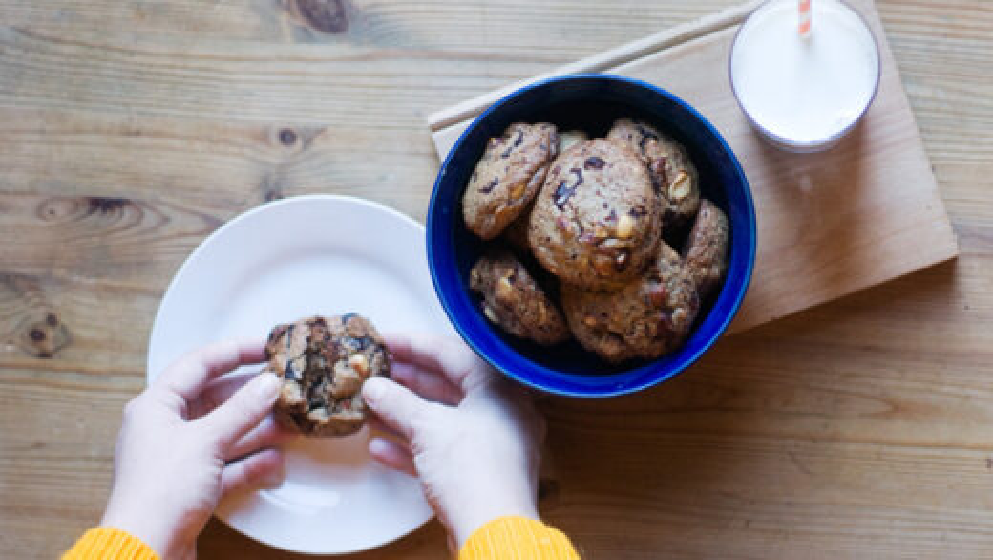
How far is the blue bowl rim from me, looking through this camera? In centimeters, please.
71.1 centimeters
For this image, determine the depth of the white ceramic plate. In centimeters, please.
80.5 centimeters
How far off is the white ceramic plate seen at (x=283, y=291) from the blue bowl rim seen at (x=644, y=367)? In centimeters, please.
23.1 centimeters
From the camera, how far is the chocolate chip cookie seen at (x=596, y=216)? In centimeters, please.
67.4 centimeters
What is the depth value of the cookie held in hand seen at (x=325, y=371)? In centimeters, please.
76.8 centimeters
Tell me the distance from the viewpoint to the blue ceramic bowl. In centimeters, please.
74.0 centimeters
